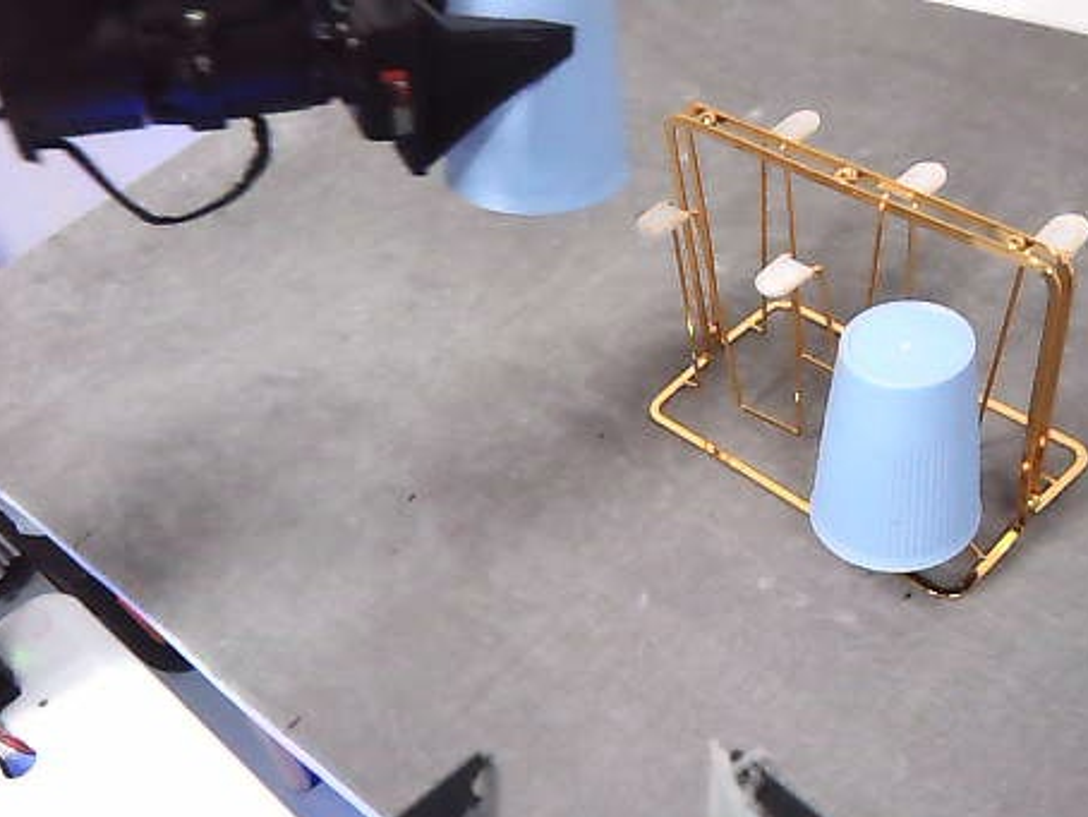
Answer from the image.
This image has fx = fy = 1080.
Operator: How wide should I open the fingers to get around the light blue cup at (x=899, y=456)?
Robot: I'd put it at 7 centimetres.
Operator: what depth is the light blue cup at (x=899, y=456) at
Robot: It's roughly 46 centimetres from the lens.
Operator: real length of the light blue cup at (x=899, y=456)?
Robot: I'd put the light blue cup at (x=899, y=456) at 12 centimetres.
